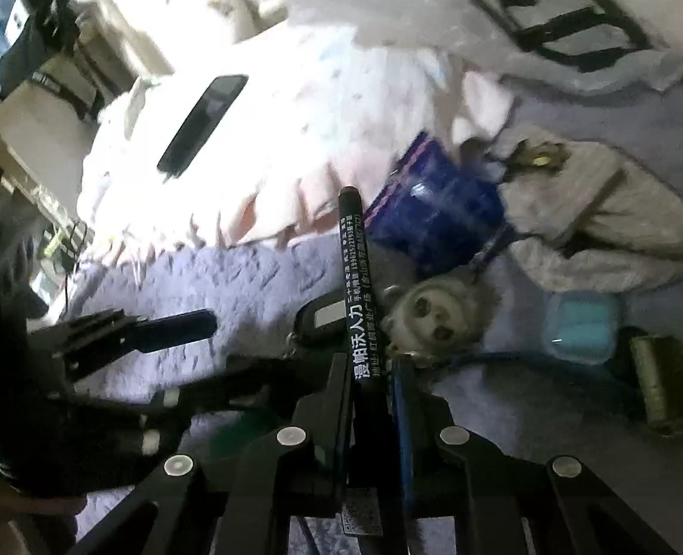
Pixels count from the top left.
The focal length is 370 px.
Q: Roughly how far is the furry charm located at (437, 316) from the white bag located at (612, 221) in the actual scene?
A: 3.6 inches.
Q: does the surface at (252, 475) exceed 1 inch in distance from the camera
Yes or no?
A: Yes.
Q: Out of the furry charm located at (437, 316) and the black pen located at (353, 292), which one is the farther away?
A: The furry charm.
Q: dist the surface at (252, 475) to the black pen located at (353, 292)?
A: 2.7 inches.
Q: Which one's further back, the blue pack located at (440, 215) or the small gold tube located at (660, 375)?
A: The blue pack.
Q: Looking at this photo, what's the depth of the white bag located at (612, 221)?
A: 4.9 inches.
Q: Okay, the surface at (239, 347) versus the light blue case located at (582, 328): which one's closer to the camera?
A: The light blue case located at (582, 328).
